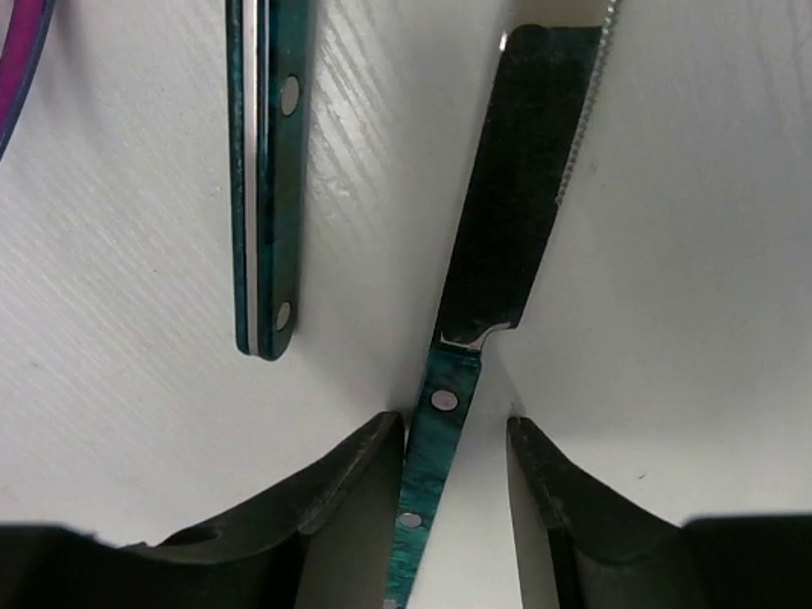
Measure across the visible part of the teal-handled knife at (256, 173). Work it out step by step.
Physical span ≈ 1.2 cm
Opposite edges: (231, 173), (303, 173)
Span in pixels = 303 - 231 = 72 px
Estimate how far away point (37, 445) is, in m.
0.17
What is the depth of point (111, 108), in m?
0.10
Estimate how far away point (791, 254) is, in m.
0.11
